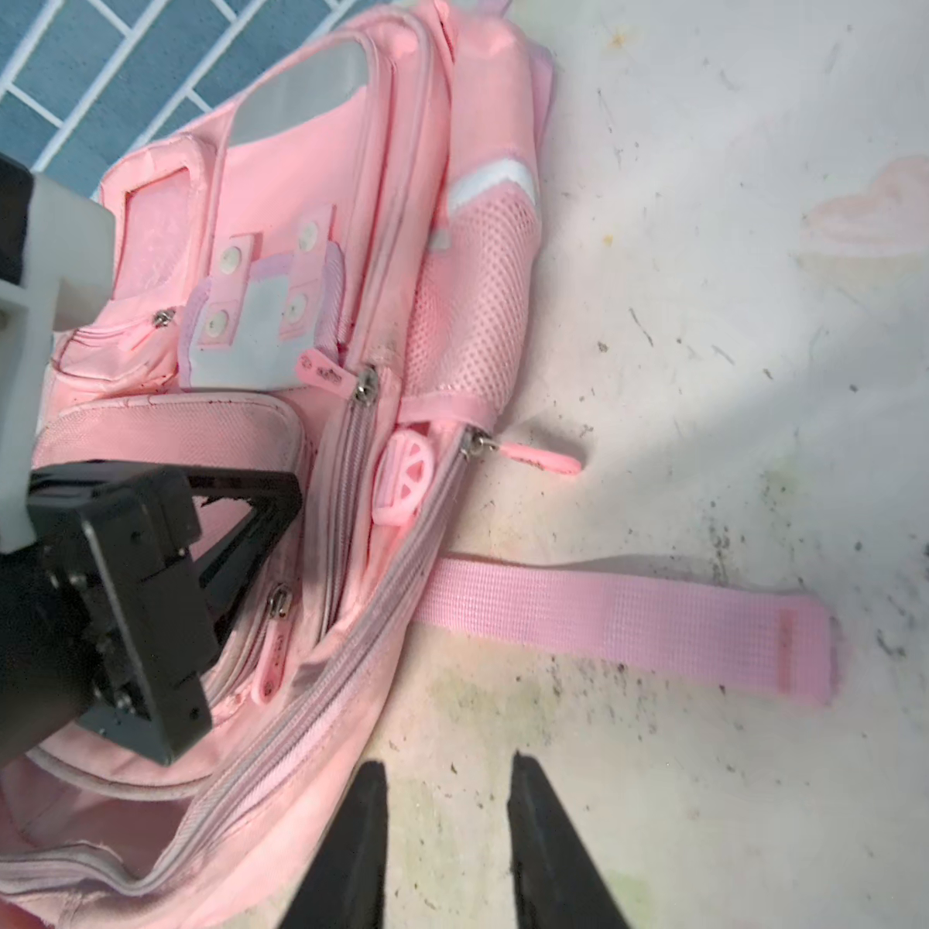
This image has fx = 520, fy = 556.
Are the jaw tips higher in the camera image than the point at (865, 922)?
yes
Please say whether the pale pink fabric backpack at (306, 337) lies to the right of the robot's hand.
no
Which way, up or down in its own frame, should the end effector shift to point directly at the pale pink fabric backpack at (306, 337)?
up
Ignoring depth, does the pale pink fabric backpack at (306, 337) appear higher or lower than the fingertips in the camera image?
higher
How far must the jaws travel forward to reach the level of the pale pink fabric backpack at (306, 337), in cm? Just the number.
15.1
